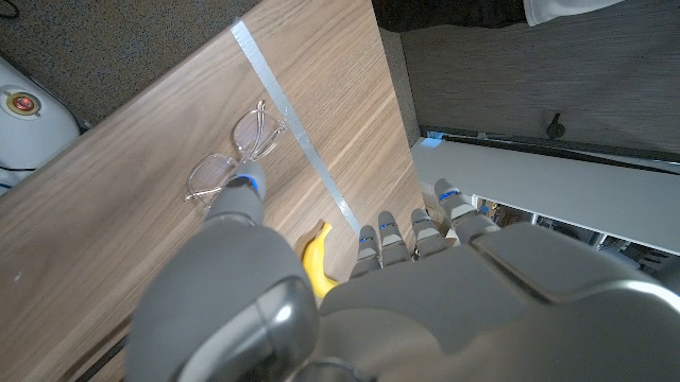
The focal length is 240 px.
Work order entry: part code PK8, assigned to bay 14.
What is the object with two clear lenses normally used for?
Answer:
It is worn on the face to help someone see more clearly.
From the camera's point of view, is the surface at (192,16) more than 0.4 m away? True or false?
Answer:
true
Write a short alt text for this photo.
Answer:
A grey robotic hand reaches over a table holding a pair of glasses, a banana and a strip of tape.
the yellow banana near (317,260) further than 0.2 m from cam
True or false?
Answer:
true
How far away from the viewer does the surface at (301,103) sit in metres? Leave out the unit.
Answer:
0.339
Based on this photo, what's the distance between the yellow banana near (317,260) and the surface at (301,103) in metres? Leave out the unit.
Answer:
0.243
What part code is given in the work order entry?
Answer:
The part code given is PK8.
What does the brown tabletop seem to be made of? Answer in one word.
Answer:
Wood
